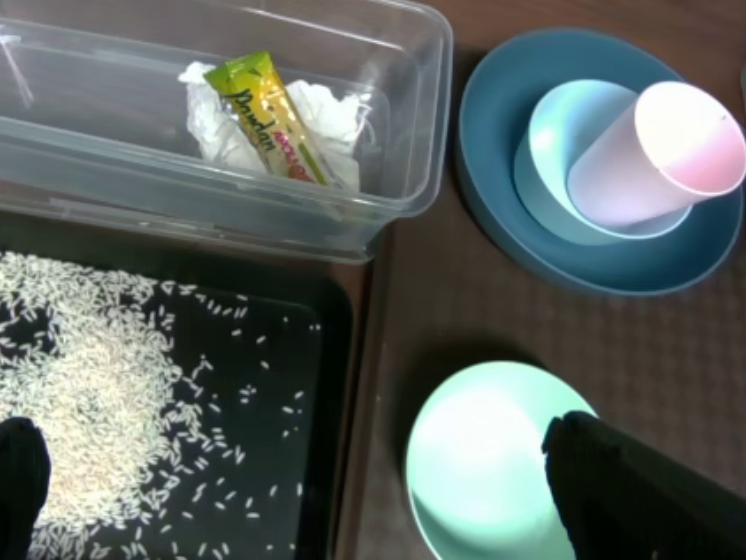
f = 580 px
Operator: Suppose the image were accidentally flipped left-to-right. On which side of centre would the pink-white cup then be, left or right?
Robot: Left
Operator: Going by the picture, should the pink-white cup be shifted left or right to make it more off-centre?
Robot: Right
